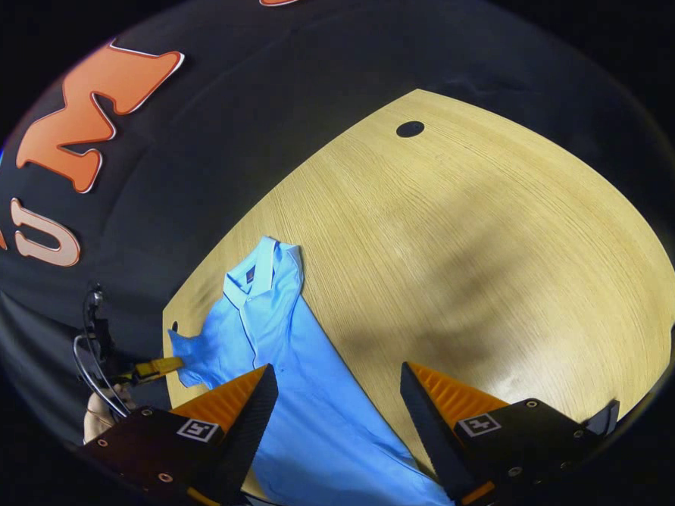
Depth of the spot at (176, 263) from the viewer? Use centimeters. 58.7cm.
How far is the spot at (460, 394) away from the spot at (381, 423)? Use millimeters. 166mm.
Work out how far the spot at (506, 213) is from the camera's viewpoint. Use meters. 0.224m.
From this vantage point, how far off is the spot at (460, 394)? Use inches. 3.5in.
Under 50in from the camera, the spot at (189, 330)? Yes.
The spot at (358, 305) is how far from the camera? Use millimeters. 285mm.
